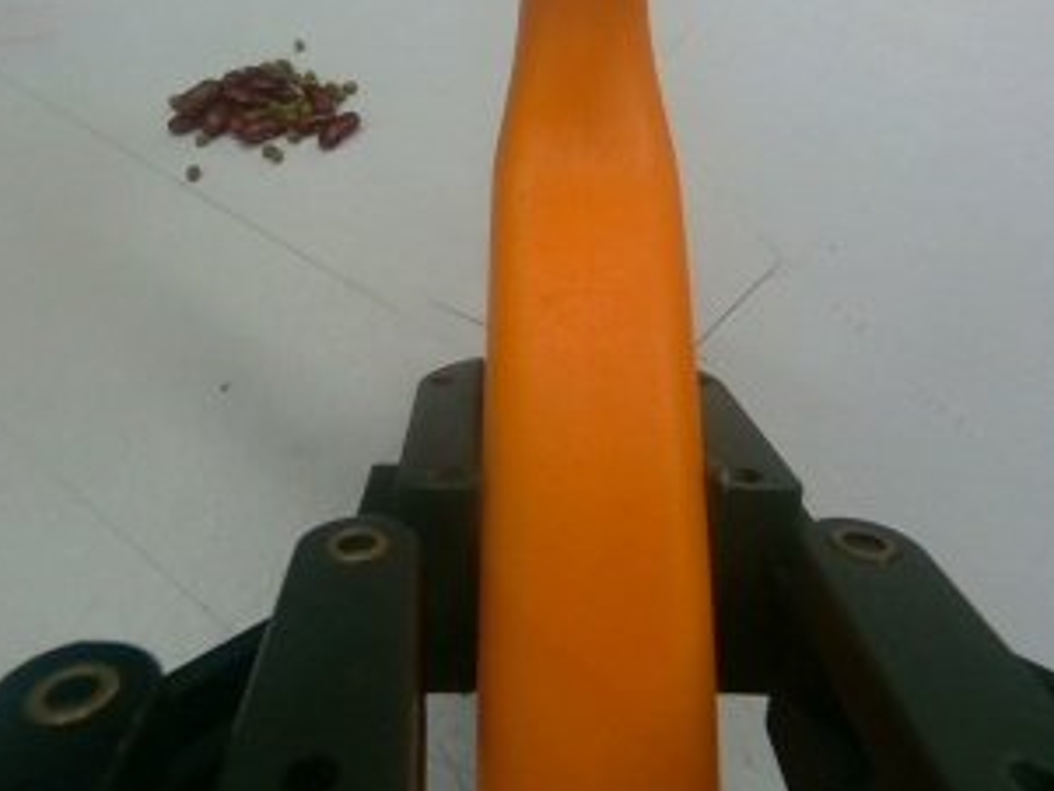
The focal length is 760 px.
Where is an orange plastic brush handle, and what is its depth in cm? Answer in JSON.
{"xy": [597, 617], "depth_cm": 7.1}
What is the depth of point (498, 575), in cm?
7.4
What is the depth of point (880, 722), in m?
0.053
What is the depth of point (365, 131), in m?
0.266
